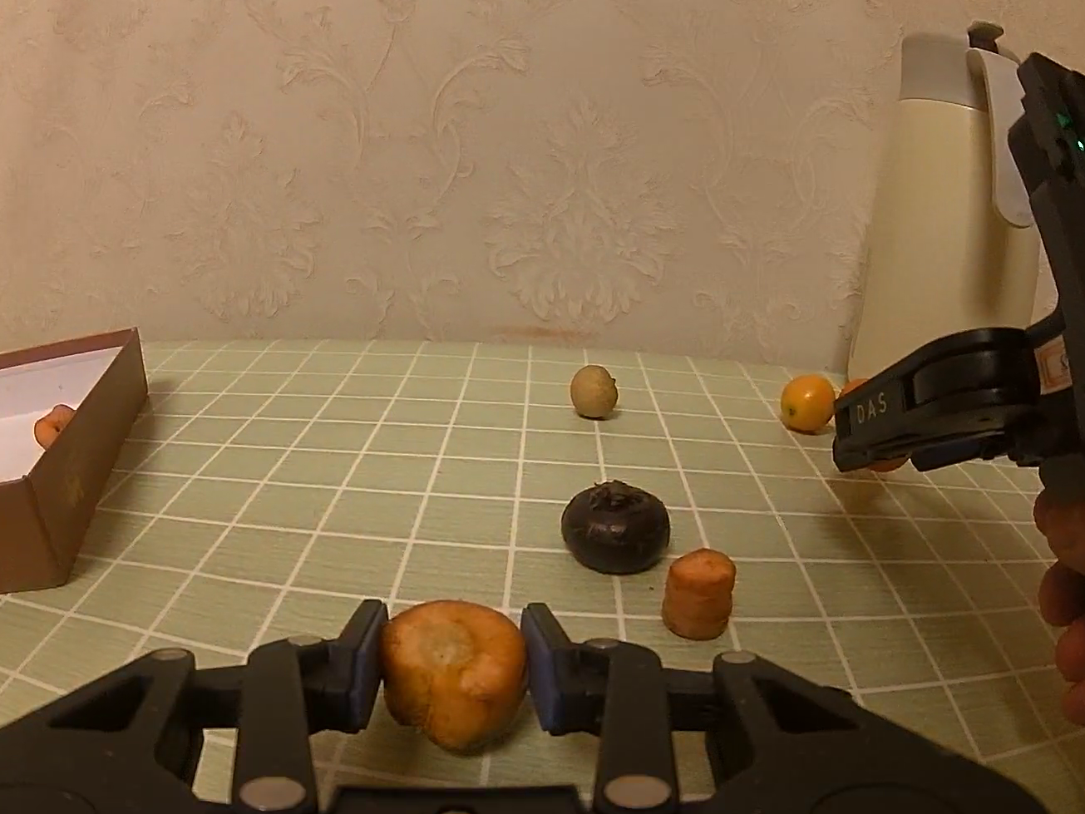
(1) Scanning the photo from top to bottom, which of the dark round fruit located at (614, 527) or the thick carrot chunk located at (455, 675) would you reach last?
Solution: The thick carrot chunk
(2) To get the dark round fruit located at (614, 527) sharp after focusing on the thick carrot chunk located at (455, 675), would the focus have to move closer in?
Solution: No
(3) In pixel coordinates with the origin at the top-left and y increasing downward, which has the larger y value: the tan longan located at (594, 392) or the dark round fruit located at (614, 527)?
Solution: The dark round fruit
(4) If you crop this photo a little at a time from the bottom edge, which of the tan longan located at (594, 392) or the thick carrot chunk located at (455, 675) gets cut off first?
Solution: The thick carrot chunk
